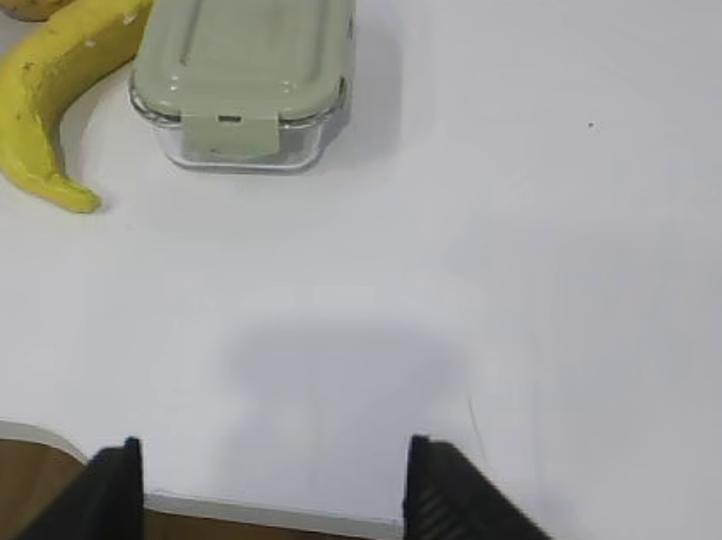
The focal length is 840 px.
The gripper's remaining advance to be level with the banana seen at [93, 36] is 39.6 cm.
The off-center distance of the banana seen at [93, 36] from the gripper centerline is 9.1 cm left.
